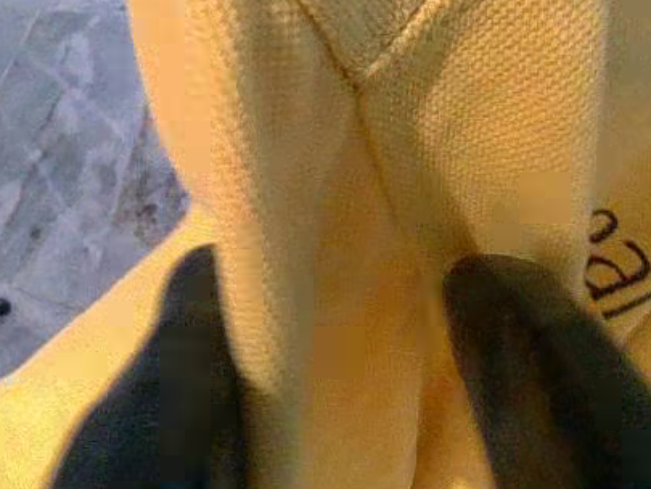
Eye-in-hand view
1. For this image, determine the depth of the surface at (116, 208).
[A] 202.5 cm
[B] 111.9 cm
[B] 111.9 cm
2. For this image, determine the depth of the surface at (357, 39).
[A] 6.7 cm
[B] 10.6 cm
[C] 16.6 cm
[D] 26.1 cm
[A] 6.7 cm
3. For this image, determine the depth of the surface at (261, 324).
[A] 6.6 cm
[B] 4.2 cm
[A] 6.6 cm
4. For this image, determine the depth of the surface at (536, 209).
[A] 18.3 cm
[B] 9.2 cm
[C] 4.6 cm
[B] 9.2 cm
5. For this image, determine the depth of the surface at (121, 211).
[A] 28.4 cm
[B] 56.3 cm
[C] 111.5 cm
[C] 111.5 cm
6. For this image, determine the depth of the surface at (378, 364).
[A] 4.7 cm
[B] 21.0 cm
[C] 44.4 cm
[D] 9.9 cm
[D] 9.9 cm
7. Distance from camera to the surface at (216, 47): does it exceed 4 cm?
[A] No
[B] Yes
[B] Yes
